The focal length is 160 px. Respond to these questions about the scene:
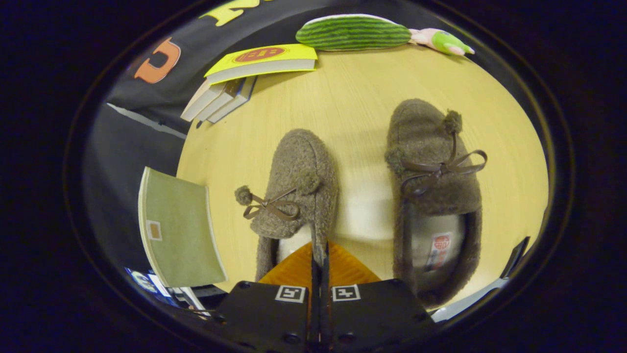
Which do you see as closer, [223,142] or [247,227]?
[247,227]

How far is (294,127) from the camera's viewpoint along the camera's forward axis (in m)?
0.260

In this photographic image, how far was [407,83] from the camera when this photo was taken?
0.192 m

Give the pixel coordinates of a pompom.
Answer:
[243,195]

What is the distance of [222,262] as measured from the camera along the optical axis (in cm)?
26.4

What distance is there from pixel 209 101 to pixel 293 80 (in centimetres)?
22.7

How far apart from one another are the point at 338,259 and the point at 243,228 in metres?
0.212

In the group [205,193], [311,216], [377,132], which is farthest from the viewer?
[205,193]

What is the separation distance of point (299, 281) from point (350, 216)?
120 mm

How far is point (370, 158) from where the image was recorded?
19.5 centimetres

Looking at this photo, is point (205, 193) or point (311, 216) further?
point (205, 193)

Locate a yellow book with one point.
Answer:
[262, 61]

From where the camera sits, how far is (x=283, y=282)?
7.8 cm

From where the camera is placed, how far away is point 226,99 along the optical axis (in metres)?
0.312

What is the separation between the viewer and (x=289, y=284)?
0.253ft

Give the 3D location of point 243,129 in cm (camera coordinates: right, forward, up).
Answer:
(-17.8, 32.7, 14.4)

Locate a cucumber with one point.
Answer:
[352,33]

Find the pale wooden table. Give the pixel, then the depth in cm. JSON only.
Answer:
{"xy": [352, 98], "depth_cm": 22.7}

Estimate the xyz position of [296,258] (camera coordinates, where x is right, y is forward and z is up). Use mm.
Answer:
(-18, 112, -68)

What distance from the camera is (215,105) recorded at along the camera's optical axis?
12.28 inches

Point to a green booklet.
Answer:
(178, 228)

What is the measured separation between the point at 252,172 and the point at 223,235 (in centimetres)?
16.7
